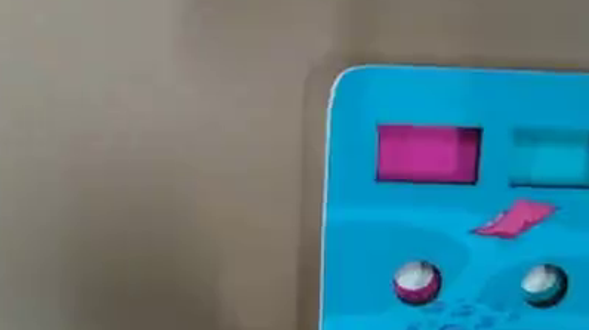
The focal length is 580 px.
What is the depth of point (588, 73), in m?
0.130
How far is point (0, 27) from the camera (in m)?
0.133
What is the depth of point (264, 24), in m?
0.135
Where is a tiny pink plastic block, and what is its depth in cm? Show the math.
Location: (415, 154)
Opposite edges: (380, 152), (479, 155)
Span in the image = √((479 - 380)² + (155 - 152)²) = 99 px
Actual span ≈ 2.3 cm
Depth = focal length · actual span / span in the image = 580 · 2.3 / 99 = 13.5 cm
